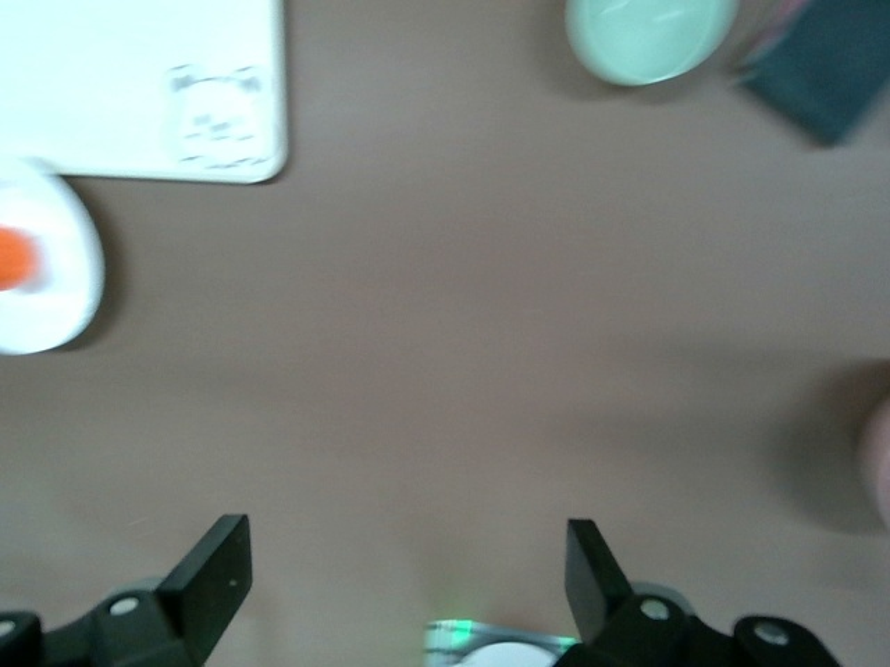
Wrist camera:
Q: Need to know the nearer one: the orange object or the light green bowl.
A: the light green bowl
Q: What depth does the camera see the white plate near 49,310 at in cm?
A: ~61.3 centimeters
